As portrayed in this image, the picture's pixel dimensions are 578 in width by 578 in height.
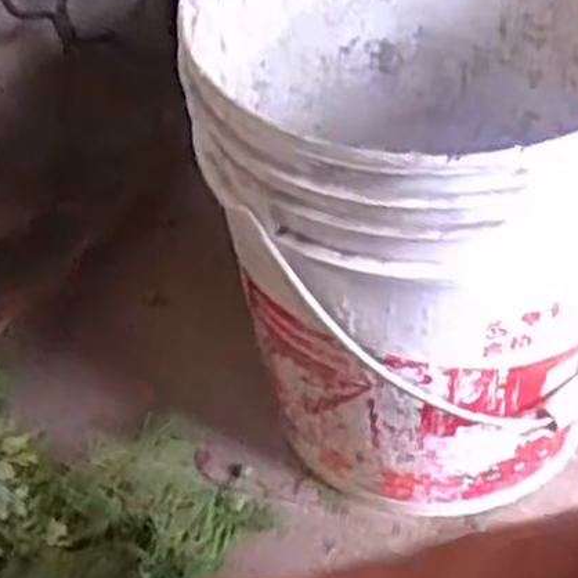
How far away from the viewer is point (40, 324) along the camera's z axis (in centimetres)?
93.2

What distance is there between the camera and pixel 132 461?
741 mm

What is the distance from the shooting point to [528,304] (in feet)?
1.901

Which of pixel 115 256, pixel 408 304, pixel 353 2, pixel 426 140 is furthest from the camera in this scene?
pixel 115 256

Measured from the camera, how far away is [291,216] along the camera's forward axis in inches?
21.79

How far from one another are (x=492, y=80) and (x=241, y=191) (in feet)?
0.844

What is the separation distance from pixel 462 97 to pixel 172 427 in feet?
1.075

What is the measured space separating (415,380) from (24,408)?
1.185 ft

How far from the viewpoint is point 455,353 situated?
0.603 metres

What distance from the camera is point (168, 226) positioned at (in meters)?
0.914

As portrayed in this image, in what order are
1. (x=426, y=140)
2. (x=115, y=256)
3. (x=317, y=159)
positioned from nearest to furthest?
(x=317, y=159) → (x=426, y=140) → (x=115, y=256)

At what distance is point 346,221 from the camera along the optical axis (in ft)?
1.750

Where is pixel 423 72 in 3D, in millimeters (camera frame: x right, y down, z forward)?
(96, -153, 744)

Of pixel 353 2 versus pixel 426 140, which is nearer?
pixel 353 2

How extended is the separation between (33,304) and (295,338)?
356mm

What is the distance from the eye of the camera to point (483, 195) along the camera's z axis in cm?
50.3

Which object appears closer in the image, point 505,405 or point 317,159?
point 317,159

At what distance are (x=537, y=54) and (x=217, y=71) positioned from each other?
0.220 metres

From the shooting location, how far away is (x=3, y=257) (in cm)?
91.0

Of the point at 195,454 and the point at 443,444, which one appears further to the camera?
the point at 195,454

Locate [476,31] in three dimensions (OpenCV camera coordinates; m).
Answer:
(0.127, -0.175, 0.711)

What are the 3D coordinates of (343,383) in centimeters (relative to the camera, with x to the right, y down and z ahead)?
(3.4, 5.8, 64.9)

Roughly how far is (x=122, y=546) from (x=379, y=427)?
0.617ft
